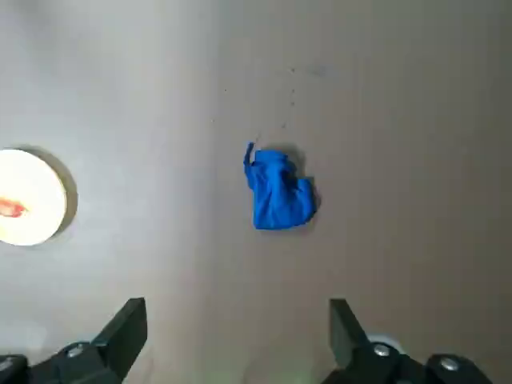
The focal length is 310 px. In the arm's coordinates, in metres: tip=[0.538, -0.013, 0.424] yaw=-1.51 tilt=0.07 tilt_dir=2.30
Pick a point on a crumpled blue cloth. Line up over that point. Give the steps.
Crumpled blue cloth: pixel (278, 190)
Where the gripper would land: (264, 188)
Error right in the image ≈ 0.025 m
Error up in the image ≈ -0.002 m
Image right, in the arm's axes = (cos(yaw), sin(yaw)) = (cos(-1.51), sin(-1.51)) = (0.061, -0.998)
Image up, in the arm's axes = (-sin(yaw), cos(yaw)) = (0.998, 0.061)
Move = error right × image right + error up × image up = 0.025 × (0.061, -0.998) + (-0.002) × (0.998, 0.061) = (0.000, -0.025) m
New position = tip + move = (0.538, -0.013) + (0.000, -0.025) = (0.538, -0.038) m
Length of the move = √(0.000² + (-0.025)²) = 0.025 m
Lined up to begin with (within 0.02 m)? 0.025 ≥ 0.02, so no
